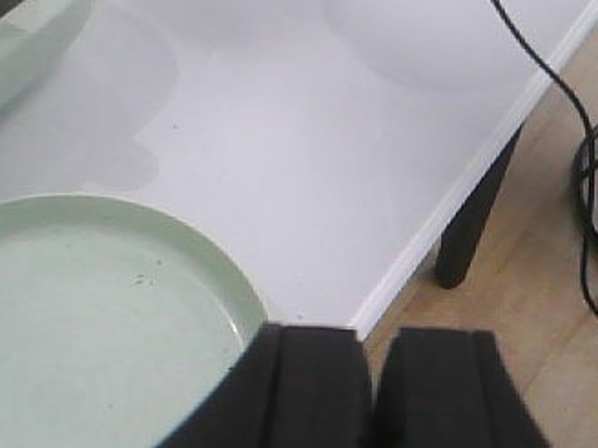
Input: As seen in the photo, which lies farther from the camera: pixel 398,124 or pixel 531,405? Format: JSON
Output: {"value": "pixel 531,405"}
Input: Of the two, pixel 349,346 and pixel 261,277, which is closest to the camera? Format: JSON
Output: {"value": "pixel 349,346"}
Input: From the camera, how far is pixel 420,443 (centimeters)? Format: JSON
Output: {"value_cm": 8.7}
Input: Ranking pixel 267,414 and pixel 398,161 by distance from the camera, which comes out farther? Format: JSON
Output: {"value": "pixel 398,161"}
